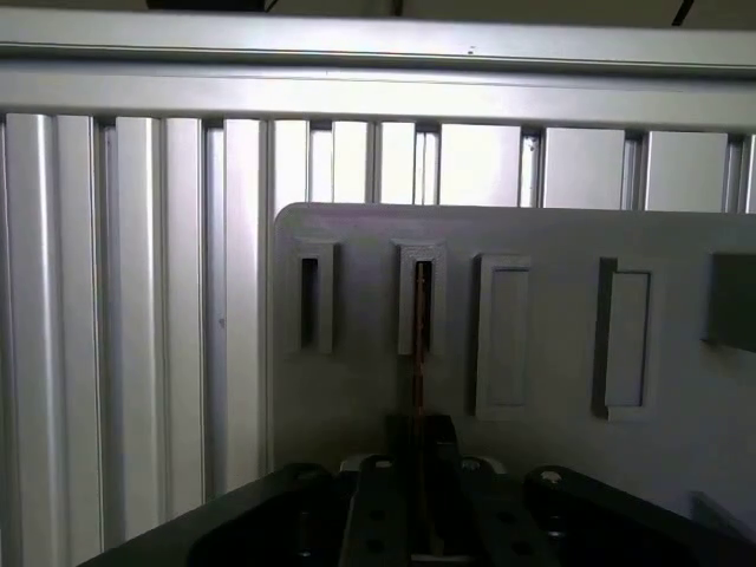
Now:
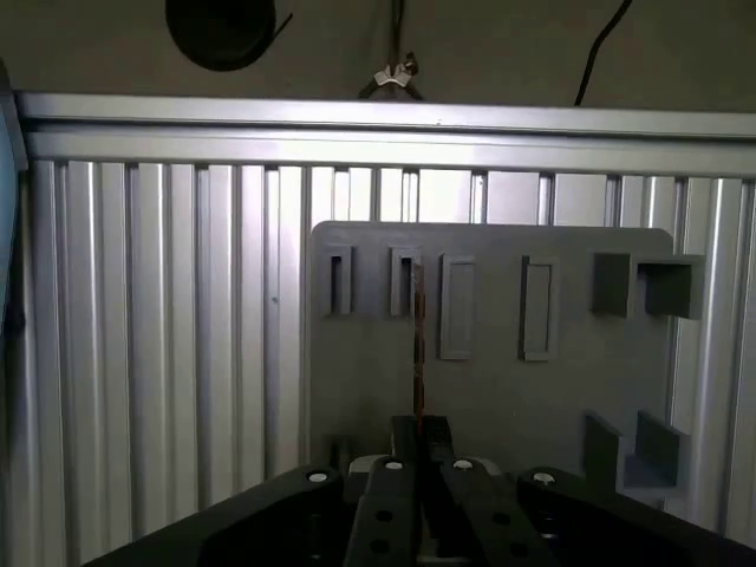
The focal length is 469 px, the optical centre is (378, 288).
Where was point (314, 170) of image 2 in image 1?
[279, 125]
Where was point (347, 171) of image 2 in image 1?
[330, 127]
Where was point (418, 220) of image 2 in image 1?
[439, 202]
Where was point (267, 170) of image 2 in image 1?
[207, 125]
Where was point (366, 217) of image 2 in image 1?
[360, 198]
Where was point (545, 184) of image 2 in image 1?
[631, 148]
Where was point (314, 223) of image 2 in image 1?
[280, 206]
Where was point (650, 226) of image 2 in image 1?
out of view
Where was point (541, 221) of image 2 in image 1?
[625, 204]
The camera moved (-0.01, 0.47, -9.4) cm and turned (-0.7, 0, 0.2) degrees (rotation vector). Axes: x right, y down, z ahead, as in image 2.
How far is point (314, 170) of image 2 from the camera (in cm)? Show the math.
In image 1: (279, 125)
Lens distortion: small
With the camera's turn undone = (279, 125) rotated by (0.7, 0, -0.2) degrees = (278, 119)
Shift in y = 119 - 170 = -51 px
Pixels from centre = 119 - 288 = -169 px
Depth = (focal length * move down - pixels from centre * move ahead) / shift = (469 * 0.47 - (-169) * (-9.4)) / (-51) = (220.43 - 1588.6) / (-51) = -1368.17 / (-51) = 26.8 cm
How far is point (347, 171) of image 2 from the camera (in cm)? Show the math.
In image 1: (330, 127)
Lens distortion: small
With the camera's turn undone = (330, 127) rotated by (0.7, 0, -0.2) degrees = (329, 121)
Shift in y = 121 - 171 = -50 px
Pixels from centre = 121 - 288 = -167 px
Depth = (focal length * move down - pixels from centre * move ahead) / shift = (469 * 0.47 - (-167) * (-9.4)) / (-50) = (220.43 - 1569.8) / (-50) = -1349.37 / (-50) = 27.0 cm
